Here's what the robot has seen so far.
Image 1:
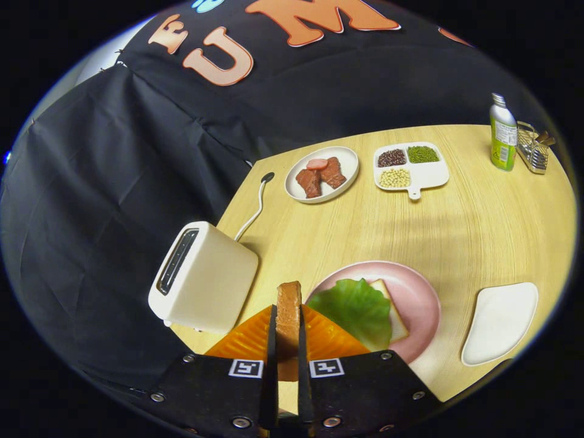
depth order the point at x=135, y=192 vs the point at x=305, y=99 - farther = The point at x=135, y=192.
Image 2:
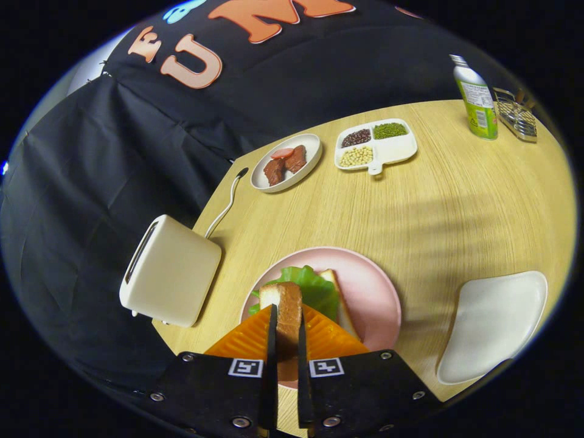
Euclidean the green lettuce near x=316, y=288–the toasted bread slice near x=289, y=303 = 98 mm.
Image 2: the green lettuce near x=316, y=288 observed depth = 208 mm.
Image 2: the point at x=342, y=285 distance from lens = 211 mm.
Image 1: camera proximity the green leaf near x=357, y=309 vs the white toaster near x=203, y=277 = The green leaf.
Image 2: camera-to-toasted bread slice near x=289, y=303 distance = 117 mm.
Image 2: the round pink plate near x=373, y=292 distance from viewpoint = 180 mm.
